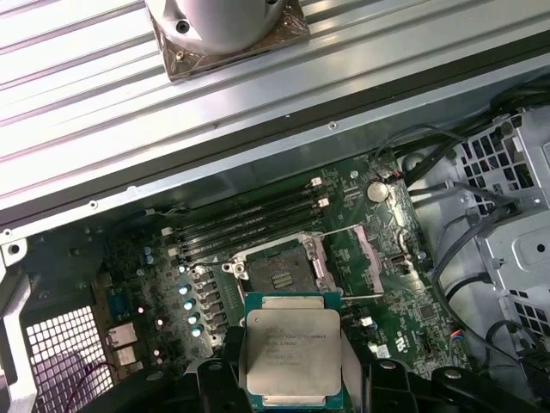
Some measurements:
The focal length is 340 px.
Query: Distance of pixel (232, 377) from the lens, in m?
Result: 0.104 m
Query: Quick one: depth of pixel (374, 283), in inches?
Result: 12.8 in
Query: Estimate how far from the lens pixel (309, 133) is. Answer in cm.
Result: 18.7 cm
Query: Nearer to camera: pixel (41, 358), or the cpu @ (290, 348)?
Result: the cpu @ (290, 348)
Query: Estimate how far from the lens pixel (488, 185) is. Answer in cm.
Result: 30.7 cm
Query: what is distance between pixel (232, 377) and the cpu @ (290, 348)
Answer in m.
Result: 0.055 m
